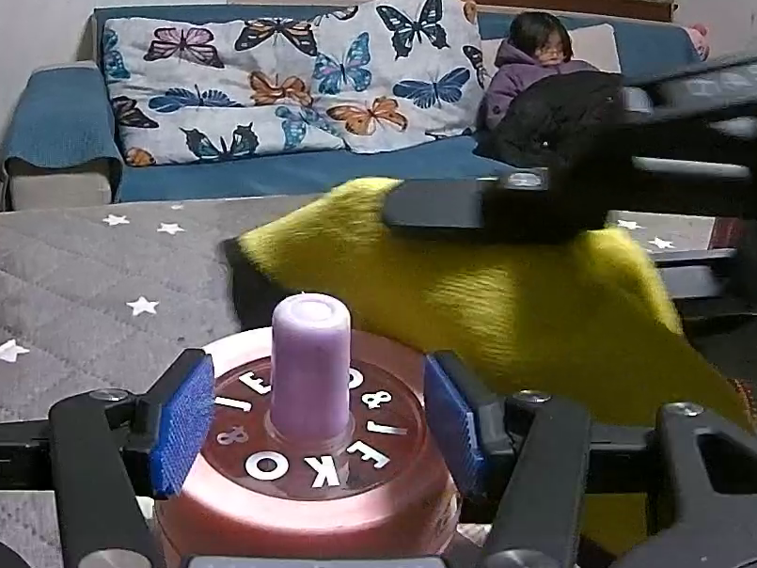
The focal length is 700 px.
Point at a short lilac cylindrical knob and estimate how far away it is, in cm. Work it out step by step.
Position in the image: (312, 362)
Endpoints: (310, 294), (310, 453)
Apparent size = 453 - 294 = 159 px
Actual size ≈ 3.0 cm
Depth = focal length * actual size / apparent size = 700 * 3.0 / 159 = 13.2 cm
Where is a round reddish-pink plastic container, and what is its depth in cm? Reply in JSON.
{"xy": [312, 467], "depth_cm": 12.0}
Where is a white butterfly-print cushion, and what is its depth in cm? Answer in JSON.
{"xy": [297, 80], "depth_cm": 200.1}
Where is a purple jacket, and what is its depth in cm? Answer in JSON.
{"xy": [538, 71], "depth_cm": 203.5}
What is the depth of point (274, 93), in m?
1.96
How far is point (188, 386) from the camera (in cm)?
11.1
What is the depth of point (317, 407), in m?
0.12
